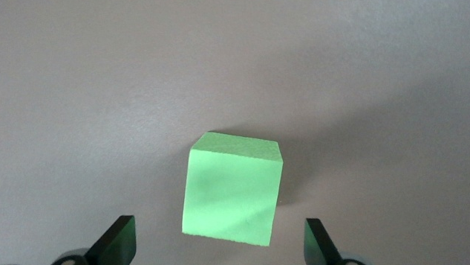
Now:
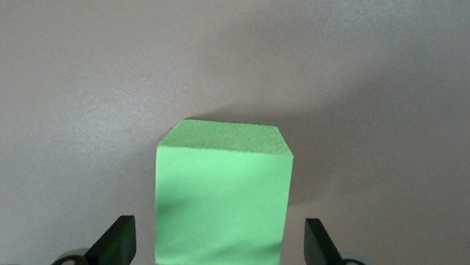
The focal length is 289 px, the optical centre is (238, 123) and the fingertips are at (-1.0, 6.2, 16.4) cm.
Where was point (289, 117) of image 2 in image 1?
[288, 135]
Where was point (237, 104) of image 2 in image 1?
[248, 123]
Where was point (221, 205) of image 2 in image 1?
[231, 194]
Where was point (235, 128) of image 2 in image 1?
[245, 140]
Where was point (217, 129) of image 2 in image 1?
[232, 140]
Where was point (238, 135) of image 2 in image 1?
[247, 145]
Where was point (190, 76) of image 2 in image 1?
[214, 99]
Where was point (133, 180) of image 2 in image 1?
[165, 175]
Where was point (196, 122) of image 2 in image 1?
[216, 134]
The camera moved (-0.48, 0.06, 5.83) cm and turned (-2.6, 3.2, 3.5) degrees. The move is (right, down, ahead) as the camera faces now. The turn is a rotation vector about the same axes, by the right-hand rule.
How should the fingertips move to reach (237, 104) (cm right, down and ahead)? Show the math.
In image 1: (248, 123)
Lens distortion: small
With the camera's turn undone = (248, 123) rotated by (2.6, -3.2, -3.5) degrees = (231, 110)
Disparity in x = 231 - 237 = -6 px, too small to triangulate
Depth ~ 18.2 cm
Right of the camera = (x - centre x) * depth / focal length = (237 - 238) * 18.2 / 289 = -0.1 cm
Down from the camera = (y - centre y) * depth / focal length = (104 - 123) * 18.2 / 289 = -1.2 cm
Offset = (right, down, depth) - fingertips = (-0.1, -1.2, 18.2) - (-1.0, 6.2, 16.4) = (0.9, -7.4, 1.8) cm
Would closing now pinch that exact spot? no
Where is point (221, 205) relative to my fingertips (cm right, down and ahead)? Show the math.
In image 1: (231, 194)
Lens distortion: small
With the camera's turn undone = (231, 194) rotated by (2.6, -3.2, -3.5) degrees = (219, 181)
Disparity in y = 181 - 205 = -24 px
Pixels from centre = 181 - 123 = 58 px
Depth = (focal length * move down - pixels from centre * move ahead) / disparity = (289 * 0.06 - 58 * 5.83) / (-24) = (17.34 - 338.14) / (-24) = -320.8 / (-24) = 13.4 cm
Right of the camera = (x - centre x) * depth / focal length = (221 - 238) * 13.4 / 289 = -0.8 cm
Down from the camera = (y - centre y) * depth / focal length = (205 - 123) * 13.4 / 289 = 3.8 cm
Offset = (right, down, depth) - fingertips = (-0.8, 3.8, 13.4) - (-1.0, 6.2, 16.4) = (0.2, -2.4, -3.0) cm
Would closing now pinch that exact spot? no
